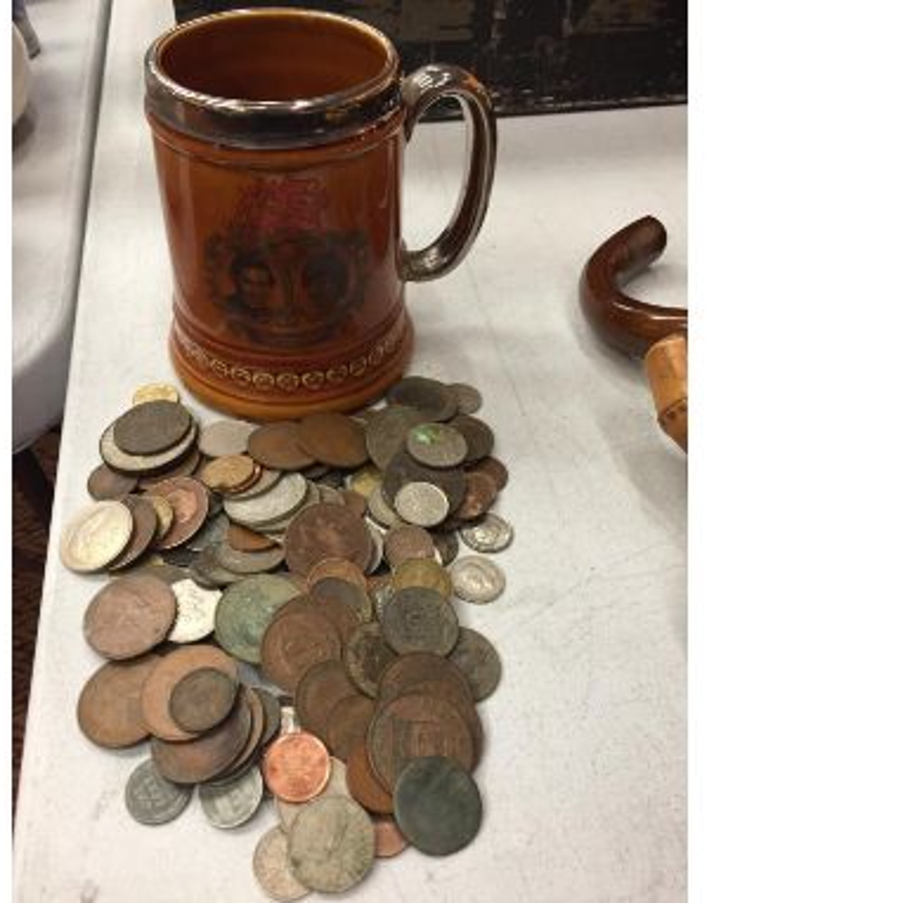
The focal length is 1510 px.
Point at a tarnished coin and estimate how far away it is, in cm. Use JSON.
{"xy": [438, 804], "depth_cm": 44.2}
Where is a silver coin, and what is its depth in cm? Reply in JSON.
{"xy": [332, 845], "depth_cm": 43.6}
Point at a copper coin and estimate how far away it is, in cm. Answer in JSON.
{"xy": [417, 736], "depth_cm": 45.1}
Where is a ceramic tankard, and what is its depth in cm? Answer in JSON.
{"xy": [296, 204], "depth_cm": 49.9}
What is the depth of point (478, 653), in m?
0.479
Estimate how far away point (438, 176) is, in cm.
71.7
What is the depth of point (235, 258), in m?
0.517
